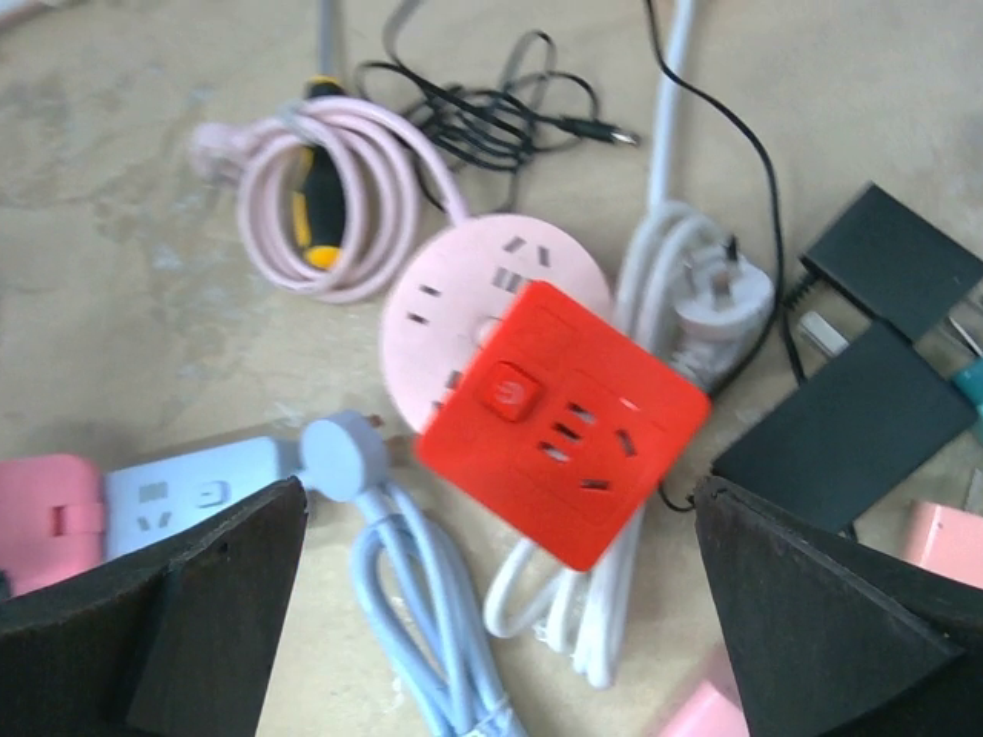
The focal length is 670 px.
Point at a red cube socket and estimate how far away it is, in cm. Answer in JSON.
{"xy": [565, 423], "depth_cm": 17.4}
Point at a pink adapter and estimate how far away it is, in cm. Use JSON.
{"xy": [33, 499], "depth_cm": 31.4}
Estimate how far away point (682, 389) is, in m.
0.172
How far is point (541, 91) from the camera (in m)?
0.311
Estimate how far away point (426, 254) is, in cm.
28.0
